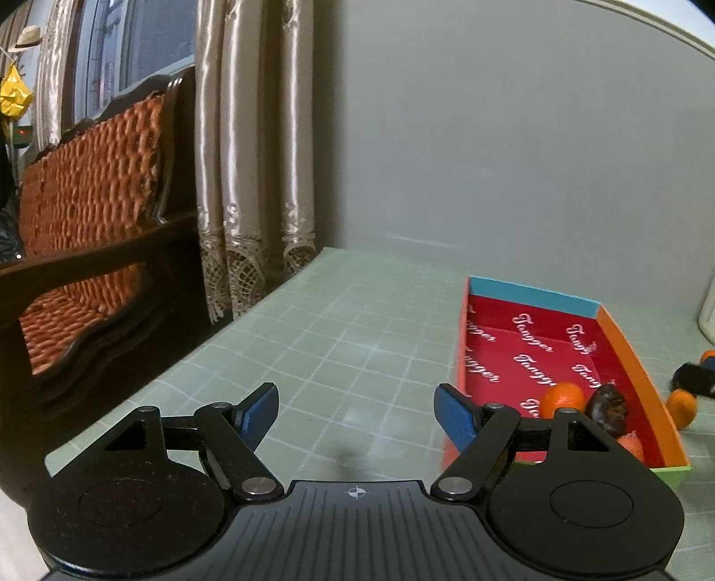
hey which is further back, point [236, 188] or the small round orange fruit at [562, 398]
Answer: Point [236, 188], I'd say.
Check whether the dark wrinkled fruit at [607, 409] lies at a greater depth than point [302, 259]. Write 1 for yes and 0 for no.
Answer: 0
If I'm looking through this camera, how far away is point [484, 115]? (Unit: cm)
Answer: That's 44.4 cm.
